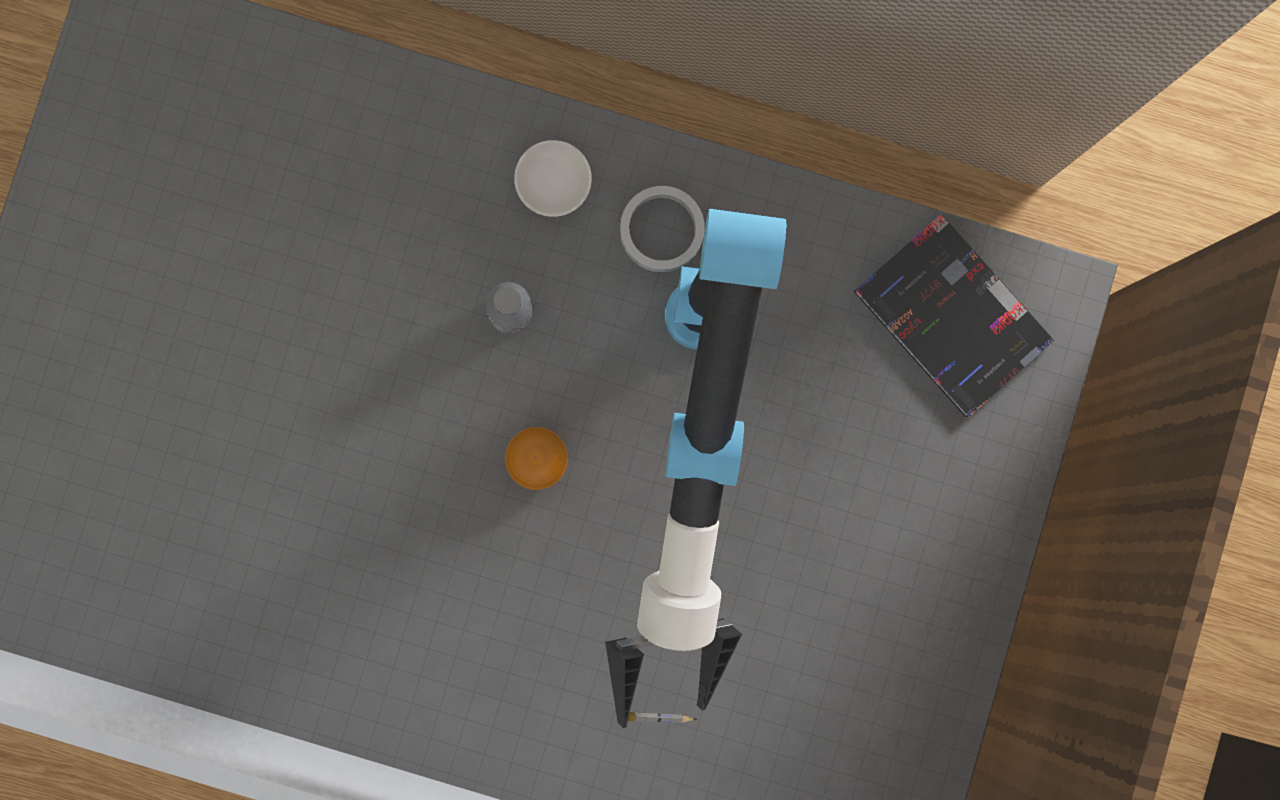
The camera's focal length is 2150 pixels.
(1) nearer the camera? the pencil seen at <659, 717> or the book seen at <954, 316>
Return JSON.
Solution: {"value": "pencil"}
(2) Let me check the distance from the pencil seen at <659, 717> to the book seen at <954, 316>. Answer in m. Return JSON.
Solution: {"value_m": 0.64}
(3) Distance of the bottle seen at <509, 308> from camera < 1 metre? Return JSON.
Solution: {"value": false}
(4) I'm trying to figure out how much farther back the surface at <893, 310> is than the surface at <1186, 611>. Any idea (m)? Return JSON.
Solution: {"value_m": 0.46}
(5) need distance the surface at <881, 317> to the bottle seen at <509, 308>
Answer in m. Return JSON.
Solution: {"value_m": 0.43}
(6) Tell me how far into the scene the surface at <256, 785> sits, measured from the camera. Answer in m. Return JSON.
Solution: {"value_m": 2.02}
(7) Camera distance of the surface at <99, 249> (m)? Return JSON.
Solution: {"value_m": 2.45}
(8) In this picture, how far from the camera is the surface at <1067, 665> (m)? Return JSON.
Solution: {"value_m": 2.37}
